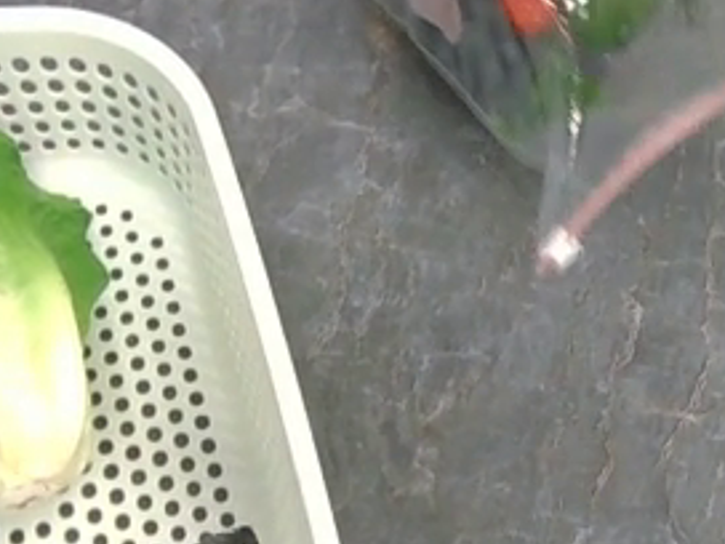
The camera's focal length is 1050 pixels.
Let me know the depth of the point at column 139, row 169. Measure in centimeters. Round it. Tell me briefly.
The camera sees the point at column 139, row 169 at a depth of 55 cm.
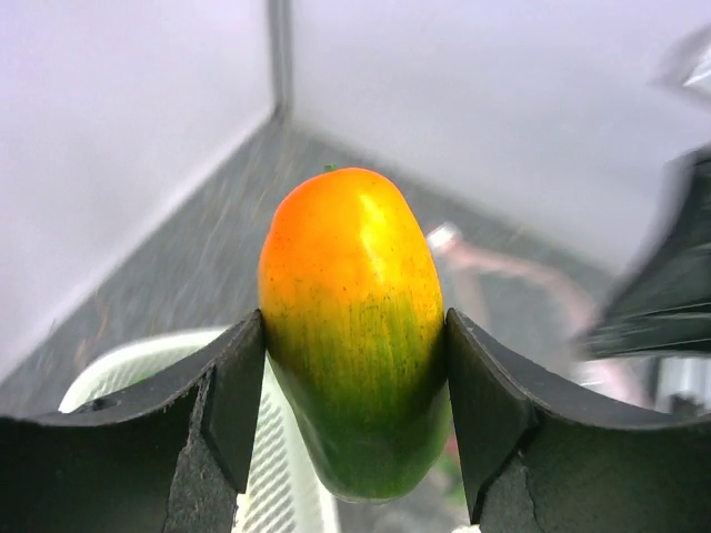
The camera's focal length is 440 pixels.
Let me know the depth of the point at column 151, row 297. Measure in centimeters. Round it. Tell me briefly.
The camera sees the point at column 151, row 297 at a depth of 57 cm.
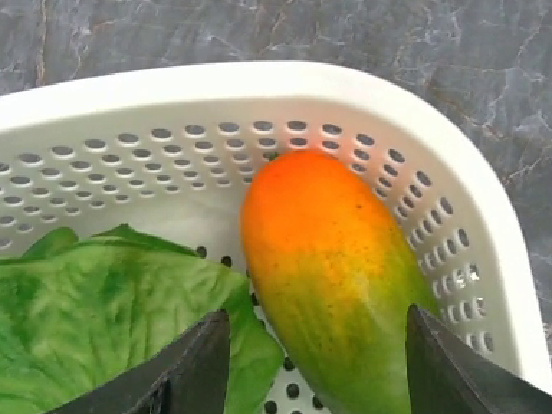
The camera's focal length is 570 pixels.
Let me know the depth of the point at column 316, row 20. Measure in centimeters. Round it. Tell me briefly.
The camera sees the point at column 316, row 20 at a depth of 27 cm.
